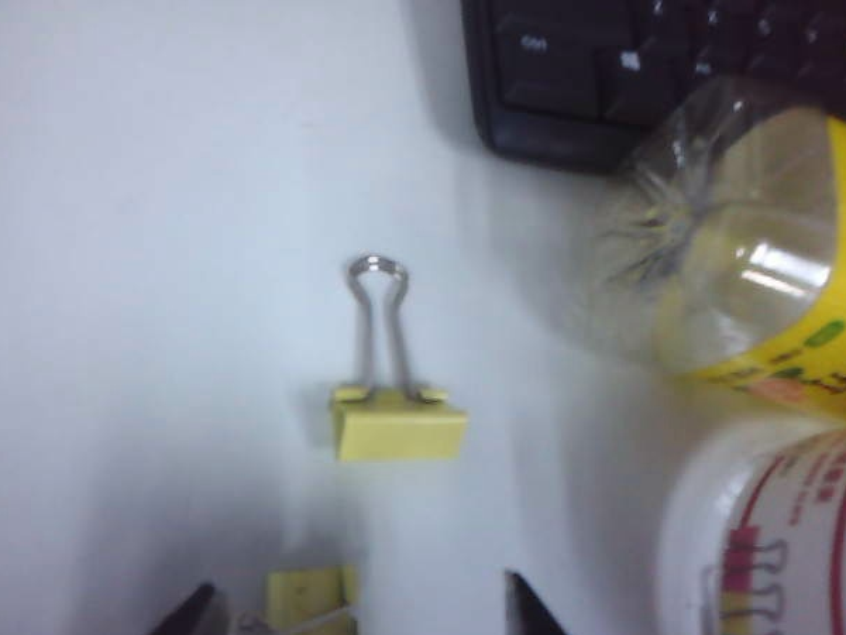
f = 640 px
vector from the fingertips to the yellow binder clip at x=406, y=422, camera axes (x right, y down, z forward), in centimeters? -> 0.5, -2.1, 3.4
